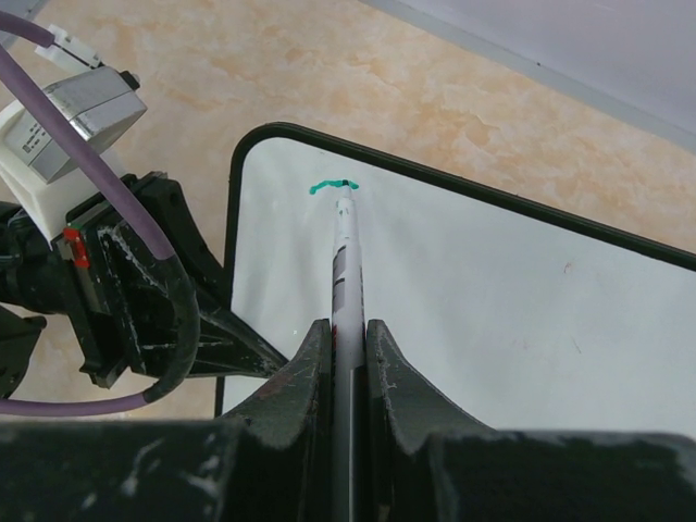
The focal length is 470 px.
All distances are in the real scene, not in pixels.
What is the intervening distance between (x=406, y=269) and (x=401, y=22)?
37.1 centimetres

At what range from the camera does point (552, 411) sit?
0.23 metres

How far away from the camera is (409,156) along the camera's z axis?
0.46 m

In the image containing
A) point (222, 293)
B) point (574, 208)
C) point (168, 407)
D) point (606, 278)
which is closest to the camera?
point (606, 278)

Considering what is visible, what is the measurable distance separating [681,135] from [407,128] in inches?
10.81

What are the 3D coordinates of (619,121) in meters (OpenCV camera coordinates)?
(0.272, -0.140, 0.457)

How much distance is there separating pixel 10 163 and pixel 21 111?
2.4 centimetres

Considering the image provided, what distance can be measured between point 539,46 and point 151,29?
40.2 centimetres

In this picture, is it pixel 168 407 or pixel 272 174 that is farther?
pixel 168 407

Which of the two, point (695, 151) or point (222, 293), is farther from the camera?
point (695, 151)

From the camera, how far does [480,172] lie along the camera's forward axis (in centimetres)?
44.9

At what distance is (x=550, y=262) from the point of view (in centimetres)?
20.0

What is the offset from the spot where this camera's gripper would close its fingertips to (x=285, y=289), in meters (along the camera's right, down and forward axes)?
(-0.035, -0.006, 0.100)

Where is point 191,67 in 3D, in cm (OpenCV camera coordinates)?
(-15.8, -19.6, 48.4)

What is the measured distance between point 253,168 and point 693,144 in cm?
45.6

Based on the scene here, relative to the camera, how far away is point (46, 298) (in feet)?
0.82

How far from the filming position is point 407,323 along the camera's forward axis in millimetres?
237

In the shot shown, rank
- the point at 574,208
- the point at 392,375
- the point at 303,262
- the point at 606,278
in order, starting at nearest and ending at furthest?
the point at 392,375 < the point at 606,278 < the point at 303,262 < the point at 574,208

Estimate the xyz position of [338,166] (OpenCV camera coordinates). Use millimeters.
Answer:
(-4, -41, 206)

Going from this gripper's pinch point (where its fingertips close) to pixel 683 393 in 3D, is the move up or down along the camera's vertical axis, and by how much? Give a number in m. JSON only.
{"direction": "down", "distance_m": 0.040}

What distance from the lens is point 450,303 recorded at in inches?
8.83

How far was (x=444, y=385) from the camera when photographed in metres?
0.25

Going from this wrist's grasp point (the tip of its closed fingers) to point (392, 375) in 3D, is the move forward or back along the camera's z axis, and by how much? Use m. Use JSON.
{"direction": "back", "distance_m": 0.056}

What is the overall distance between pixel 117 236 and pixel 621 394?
0.818ft

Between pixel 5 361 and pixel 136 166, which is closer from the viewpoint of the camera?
pixel 5 361

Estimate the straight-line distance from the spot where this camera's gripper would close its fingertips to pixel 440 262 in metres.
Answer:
0.08

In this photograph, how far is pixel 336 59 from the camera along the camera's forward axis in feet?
1.58
